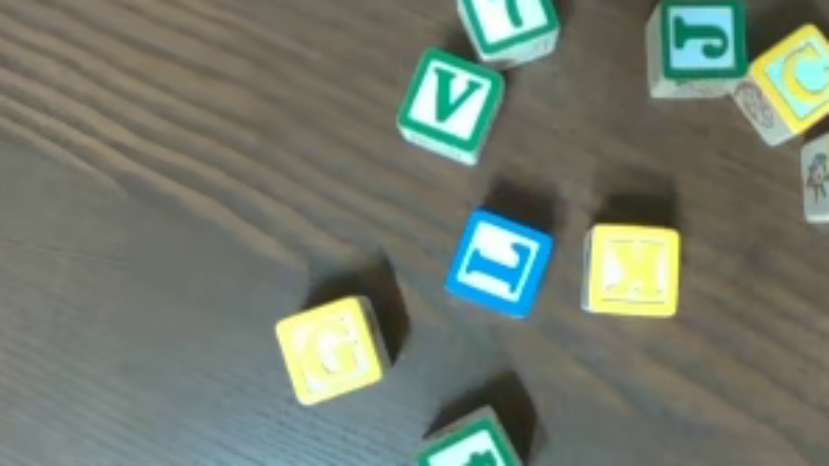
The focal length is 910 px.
The pale-yellow-topped cube at <632, 249> measures 0.032 m across.
